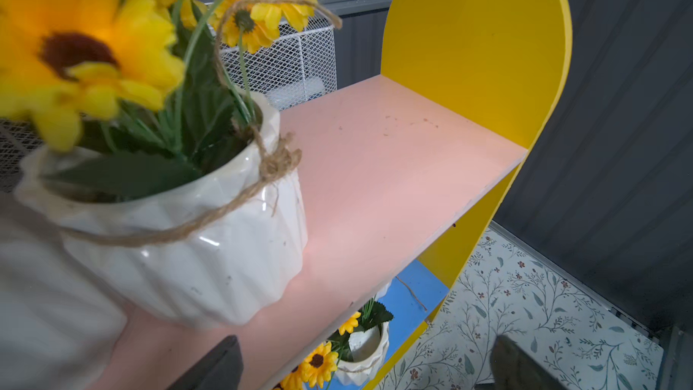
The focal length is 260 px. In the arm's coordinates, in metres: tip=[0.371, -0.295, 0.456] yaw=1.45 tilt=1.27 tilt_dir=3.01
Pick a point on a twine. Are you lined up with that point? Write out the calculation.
Twine: at (279, 162)
Spot straight below the gripper: (362, 374)
Offset right in the picture ≈ -0.036 m
Offset up in the picture ≈ 0.052 m
Picture right, in the arm's axes = (cos(yaw), sin(yaw)) = (cos(1.45), sin(1.45)) = (0.121, 0.993)
Picture up, in the arm's axes = (-sin(yaw), cos(yaw)) = (-0.993, 0.121)
Move = offset right × picture right + offset up × picture up = -0.036 × (0.121, 0.993) + 0.052 × (-0.993, 0.121) = (-0.056, -0.029) m
Target = tip + move = (0.371, -0.295) + (-0.056, -0.029) = (0.315, -0.324) m
Length of the move = √((-0.056)² + (-0.029)²) = 0.063 m
Lined up (within 0.02 m)? 0.063 ≥ 0.02, so no
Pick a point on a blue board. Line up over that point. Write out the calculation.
Blue board: at (408, 313)
Spot straight below the gripper: (362, 374)
Offset right in the picture ≈ 0.080 m
Offset up in the picture ≈ 0.142 m
Picture right, in the arm's axes = (cos(yaw), sin(yaw)) = (cos(1.45), sin(1.45)) = (0.121, 0.993)
Picture up, in the arm's axes = (-sin(yaw), cos(yaw)) = (-0.993, 0.121)
Move = offset right × picture right + offset up × picture up = 0.080 × (0.121, 0.993) + 0.142 × (-0.993, 0.121) = (-0.131, 0.097) m
Target = tip + move = (0.371, -0.295) + (-0.131, 0.097) = (0.240, -0.198) m
Length of the move = √((-0.131)² + 0.097²) = 0.163 m
Lined up before moving (within 0.02 m)? 0.163 ≥ 0.02, so no
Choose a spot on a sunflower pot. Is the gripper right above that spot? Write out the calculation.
Sunflower pot: at (371, 343)
Spot straight below the gripper: (362, 374)
Offset right in the picture ≈ 0.017 m
Offset up in the picture ≈ 0.080 m
Picture right, in the arm's axes = (cos(yaw), sin(yaw)) = (cos(1.45), sin(1.45)) = (0.121, 0.993)
Picture up, in the arm's axes = (-sin(yaw), cos(yaw)) = (-0.993, 0.121)
Move = offset right × picture right + offset up × picture up = 0.017 × (0.121, 0.993) + 0.080 × (-0.993, 0.121) = (-0.077, 0.027) m
Target = tip + move = (0.371, -0.295) + (-0.077, 0.027) = (0.294, -0.268) m
Length of the move = √((-0.077)² + 0.027²) = 0.082 m
Lined up (within 0.02 m)? 0.082 ≥ 0.02, so no
